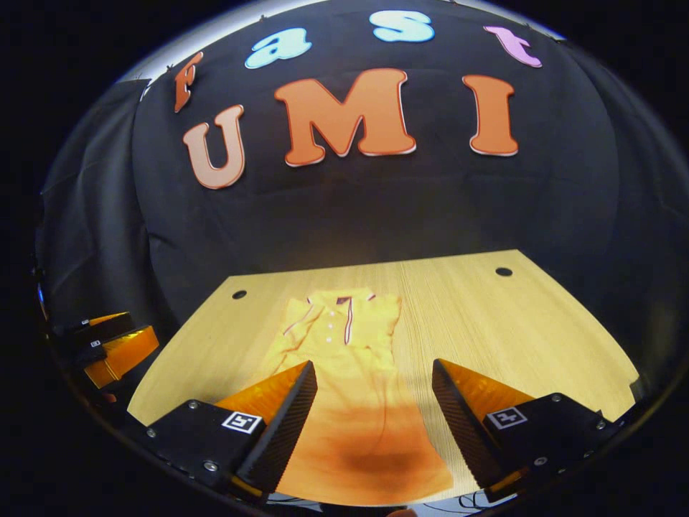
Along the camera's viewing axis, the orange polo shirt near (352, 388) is 30.5 centimetres out.
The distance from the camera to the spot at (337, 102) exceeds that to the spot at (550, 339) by 18.4 centimetres.
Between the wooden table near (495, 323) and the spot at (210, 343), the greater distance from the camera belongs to the spot at (210, 343).
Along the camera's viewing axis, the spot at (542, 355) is 24.9 centimetres out.
